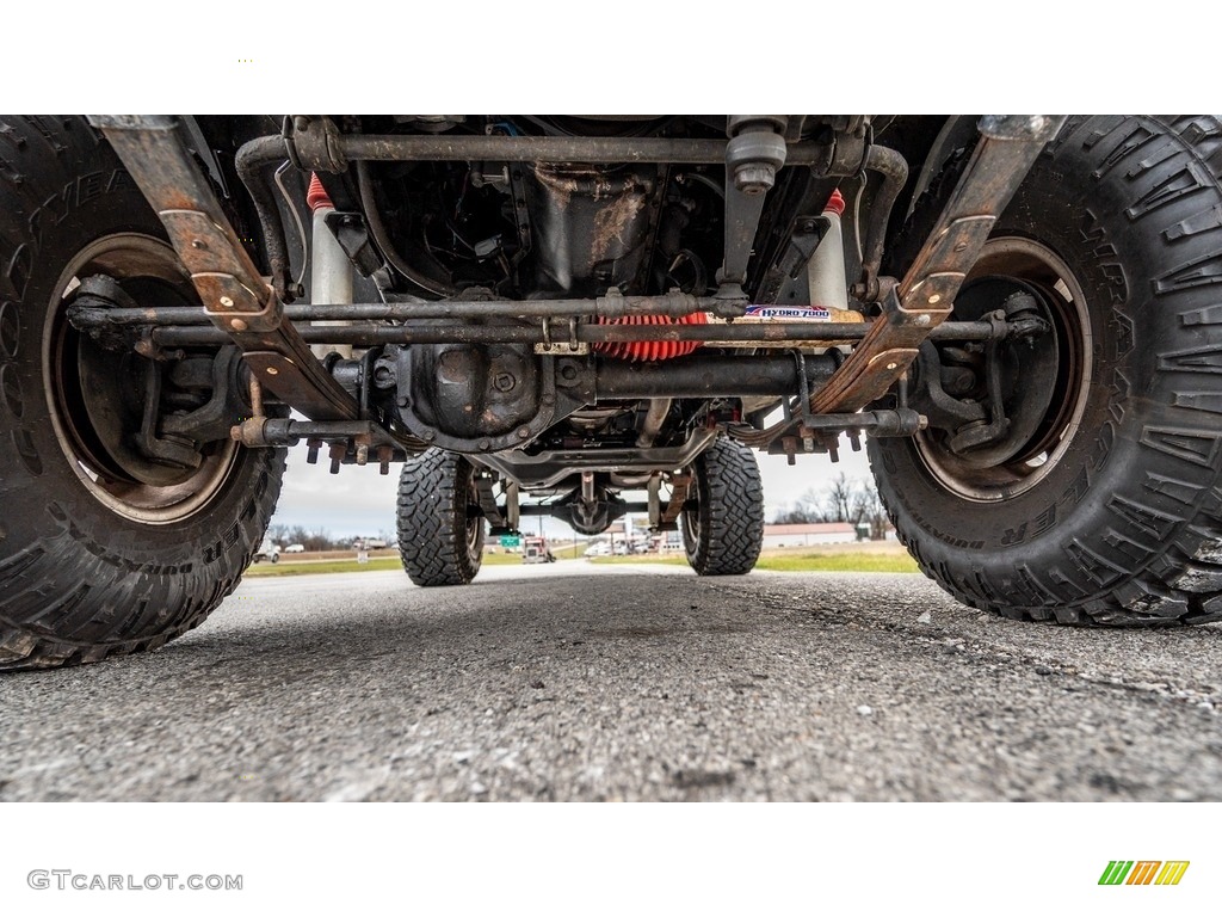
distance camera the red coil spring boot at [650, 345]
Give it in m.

Maybe 0.952 m.

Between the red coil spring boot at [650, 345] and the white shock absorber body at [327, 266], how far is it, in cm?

Straight line: 47.2 cm.

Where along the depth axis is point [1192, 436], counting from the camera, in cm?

It's roughly 83.6 cm from the lens.

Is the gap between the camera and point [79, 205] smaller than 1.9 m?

Yes.

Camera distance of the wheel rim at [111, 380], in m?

I'd estimate 0.988 m.

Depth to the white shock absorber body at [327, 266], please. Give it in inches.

Roughly 35.9 in from the viewpoint.

